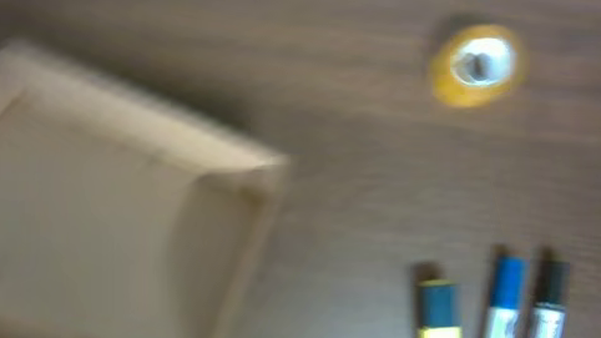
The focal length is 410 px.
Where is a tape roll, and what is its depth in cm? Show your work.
Position in the image: (479, 61)
Edges: (432, 87), (519, 44)
Span in the image = sqrt((519 - 432)^2 + (87 - 44)^2) = 97 px
Actual span: about 7.6 cm
Distance from the camera = focal length * actual span / span in the image = 410 * 7.6 / 97 = 32.1 cm
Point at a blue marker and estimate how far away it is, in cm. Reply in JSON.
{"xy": [504, 307], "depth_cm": 30.6}
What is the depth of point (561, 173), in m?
0.315
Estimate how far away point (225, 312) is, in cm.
24.0
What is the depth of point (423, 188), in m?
0.317
